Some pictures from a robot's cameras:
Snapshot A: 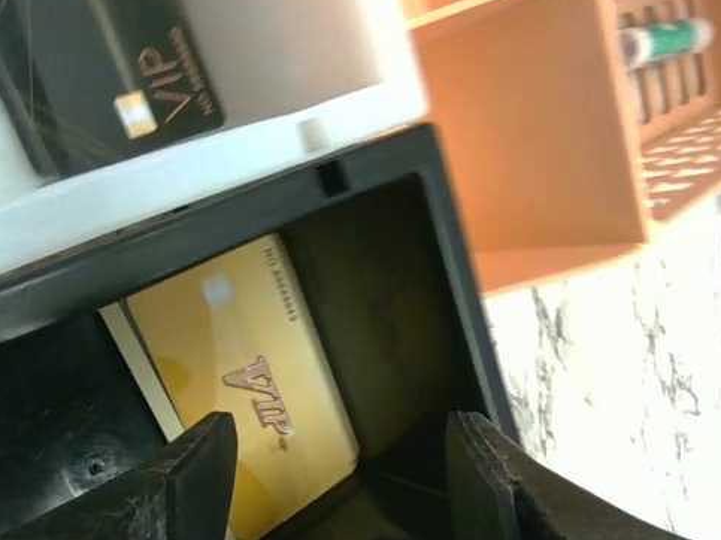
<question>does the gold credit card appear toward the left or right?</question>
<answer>Left</answer>
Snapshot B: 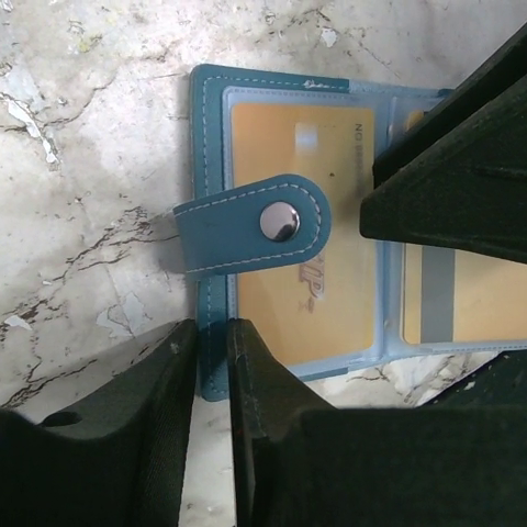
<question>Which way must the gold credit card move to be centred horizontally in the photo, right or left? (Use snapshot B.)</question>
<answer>Left</answer>
